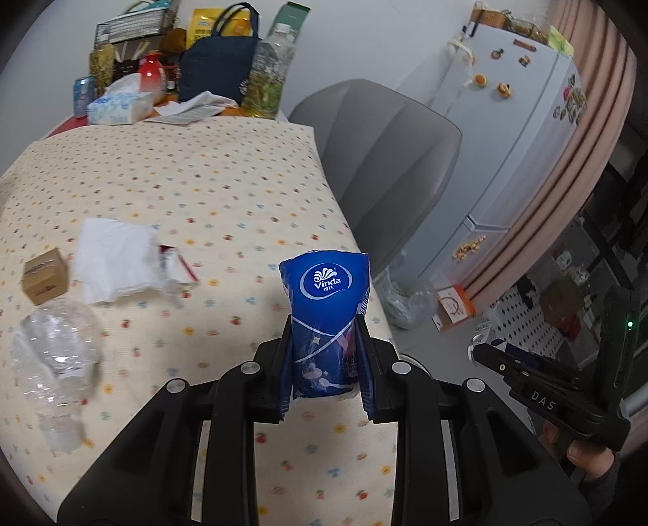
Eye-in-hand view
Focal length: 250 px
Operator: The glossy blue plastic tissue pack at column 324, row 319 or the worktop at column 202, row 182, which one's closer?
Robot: The glossy blue plastic tissue pack
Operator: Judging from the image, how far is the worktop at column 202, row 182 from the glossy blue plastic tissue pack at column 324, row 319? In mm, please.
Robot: 256 mm
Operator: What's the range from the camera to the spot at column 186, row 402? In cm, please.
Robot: 5.6 cm
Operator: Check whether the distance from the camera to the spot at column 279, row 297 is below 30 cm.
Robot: Yes
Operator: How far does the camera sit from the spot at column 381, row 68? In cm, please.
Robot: 79.6 cm
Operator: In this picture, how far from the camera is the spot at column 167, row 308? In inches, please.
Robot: 6.3 in
